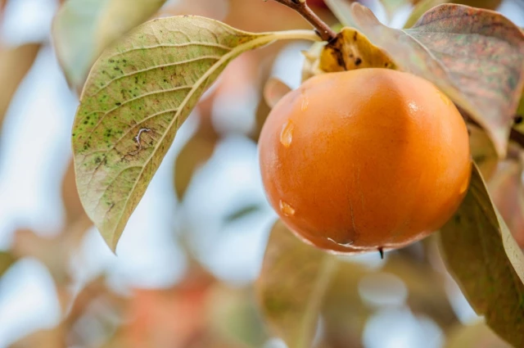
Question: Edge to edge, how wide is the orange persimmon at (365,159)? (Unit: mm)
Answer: 70 millimeters

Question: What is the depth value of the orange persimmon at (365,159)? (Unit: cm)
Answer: 29.4 centimeters

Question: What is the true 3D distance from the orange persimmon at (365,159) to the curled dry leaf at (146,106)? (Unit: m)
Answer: 0.078 meters

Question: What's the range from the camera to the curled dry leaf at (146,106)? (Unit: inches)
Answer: 12.3 inches

